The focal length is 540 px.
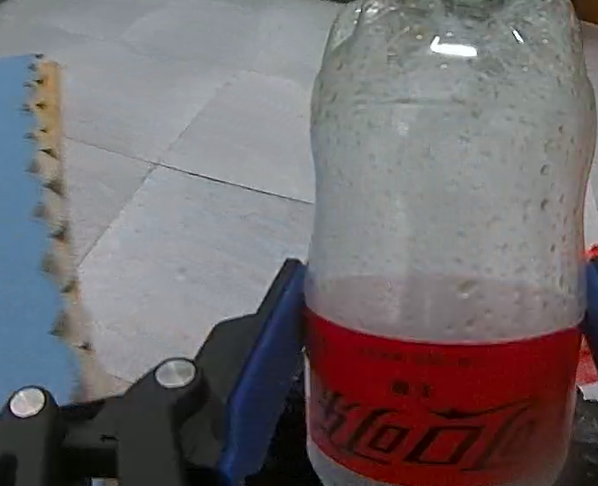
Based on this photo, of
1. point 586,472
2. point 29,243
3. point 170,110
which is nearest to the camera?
point 29,243

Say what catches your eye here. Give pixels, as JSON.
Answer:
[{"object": "clear plastic cola bottle", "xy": [443, 195]}]

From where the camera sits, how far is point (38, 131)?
307 millimetres

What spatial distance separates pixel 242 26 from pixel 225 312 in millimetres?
1161

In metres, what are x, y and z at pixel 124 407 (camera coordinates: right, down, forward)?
(-0.028, 0.026, 0.078)

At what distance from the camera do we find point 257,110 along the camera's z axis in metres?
1.33

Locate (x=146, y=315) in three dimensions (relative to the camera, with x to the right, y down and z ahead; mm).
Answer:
(-253, 124, 858)

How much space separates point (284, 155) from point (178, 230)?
0.33 m

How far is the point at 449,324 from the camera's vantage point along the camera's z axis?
0.292 feet

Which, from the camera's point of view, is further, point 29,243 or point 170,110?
point 170,110

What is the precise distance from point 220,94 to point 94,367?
124.3cm

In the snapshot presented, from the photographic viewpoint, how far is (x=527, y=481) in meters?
0.10

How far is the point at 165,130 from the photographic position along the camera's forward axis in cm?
123.7

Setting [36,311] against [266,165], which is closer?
[36,311]

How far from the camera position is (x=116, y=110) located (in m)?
1.29

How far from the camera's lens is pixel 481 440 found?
92 mm

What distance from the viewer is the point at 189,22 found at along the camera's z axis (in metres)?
1.70

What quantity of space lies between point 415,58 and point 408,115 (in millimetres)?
11
